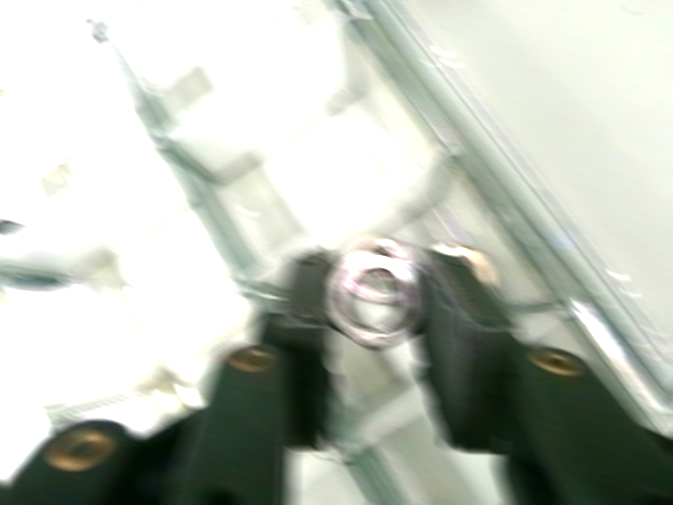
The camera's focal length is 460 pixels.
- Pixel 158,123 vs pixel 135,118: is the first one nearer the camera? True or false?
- true
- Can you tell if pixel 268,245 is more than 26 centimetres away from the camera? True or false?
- false
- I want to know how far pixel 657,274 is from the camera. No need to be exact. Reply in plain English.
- In this image, the depth of pixel 657,274 is roughly 14 centimetres.
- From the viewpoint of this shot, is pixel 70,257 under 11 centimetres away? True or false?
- false
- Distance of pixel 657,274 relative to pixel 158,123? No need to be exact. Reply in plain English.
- The distance from pixel 158,123 to pixel 657,274 is 16 centimetres.
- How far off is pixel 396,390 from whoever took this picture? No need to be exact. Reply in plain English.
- The distance from the camera to pixel 396,390 is 15 centimetres.
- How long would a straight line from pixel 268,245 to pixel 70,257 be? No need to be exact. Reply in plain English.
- In the real scene, pixel 268,245 and pixel 70,257 are separated by 7 centimetres, point to point.
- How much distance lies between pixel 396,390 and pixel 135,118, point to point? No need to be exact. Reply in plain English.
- Straight-line distance, pixel 396,390 to pixel 135,118: 14 centimetres.
